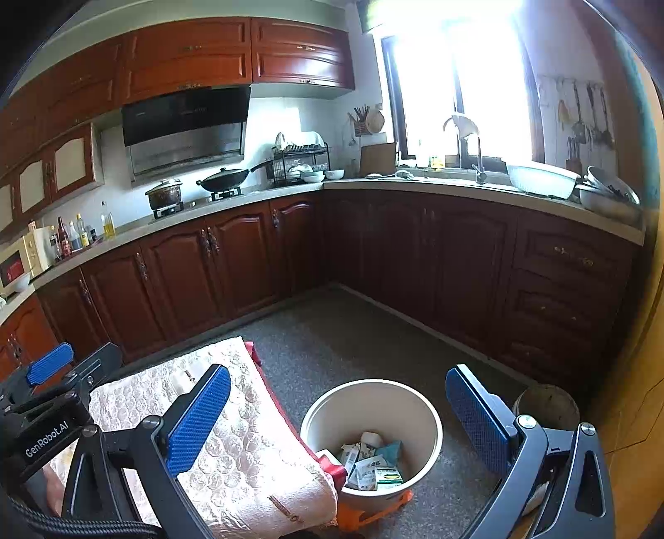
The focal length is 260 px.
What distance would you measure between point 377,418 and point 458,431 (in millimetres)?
489

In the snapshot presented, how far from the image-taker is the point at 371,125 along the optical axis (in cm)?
170.7

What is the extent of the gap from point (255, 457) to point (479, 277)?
103.5 centimetres

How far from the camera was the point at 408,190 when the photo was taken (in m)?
1.091

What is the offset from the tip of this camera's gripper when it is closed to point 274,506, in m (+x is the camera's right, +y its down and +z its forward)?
(-0.069, 0.206, 0.083)

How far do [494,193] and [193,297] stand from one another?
1596mm

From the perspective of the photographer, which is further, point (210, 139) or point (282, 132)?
point (282, 132)

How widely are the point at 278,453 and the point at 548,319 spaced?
1.010 meters

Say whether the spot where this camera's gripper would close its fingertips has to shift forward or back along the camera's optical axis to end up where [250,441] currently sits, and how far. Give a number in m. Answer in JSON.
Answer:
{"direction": "forward", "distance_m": 0.192}

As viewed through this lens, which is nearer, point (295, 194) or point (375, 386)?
point (375, 386)

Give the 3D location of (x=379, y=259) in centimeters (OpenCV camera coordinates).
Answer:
(26.5, -20.1, 145.9)

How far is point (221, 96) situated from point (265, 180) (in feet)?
2.777

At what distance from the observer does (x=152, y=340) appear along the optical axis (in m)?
1.258

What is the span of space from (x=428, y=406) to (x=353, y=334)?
0.996 m

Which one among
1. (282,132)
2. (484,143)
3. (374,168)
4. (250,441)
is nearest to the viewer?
(250,441)

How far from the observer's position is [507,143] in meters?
1.045

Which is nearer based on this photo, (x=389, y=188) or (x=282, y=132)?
(x=389, y=188)

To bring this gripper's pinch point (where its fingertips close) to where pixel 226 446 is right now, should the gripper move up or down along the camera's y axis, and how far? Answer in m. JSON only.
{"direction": "down", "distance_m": 0.200}

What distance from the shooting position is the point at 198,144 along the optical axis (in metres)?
1.431

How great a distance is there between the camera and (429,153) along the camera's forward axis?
5.027 ft

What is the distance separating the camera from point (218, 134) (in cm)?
146.7

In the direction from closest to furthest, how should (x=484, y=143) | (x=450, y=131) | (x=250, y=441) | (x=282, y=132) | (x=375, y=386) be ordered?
(x=250, y=441)
(x=375, y=386)
(x=484, y=143)
(x=450, y=131)
(x=282, y=132)

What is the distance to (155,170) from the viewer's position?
133.4cm

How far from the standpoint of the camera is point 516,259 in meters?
0.788

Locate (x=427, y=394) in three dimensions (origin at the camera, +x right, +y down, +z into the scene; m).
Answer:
(0.404, 0.436, 1.003)

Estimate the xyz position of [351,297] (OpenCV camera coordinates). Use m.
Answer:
(0.123, 0.024, 1.825)

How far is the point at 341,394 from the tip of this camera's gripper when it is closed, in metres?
0.444
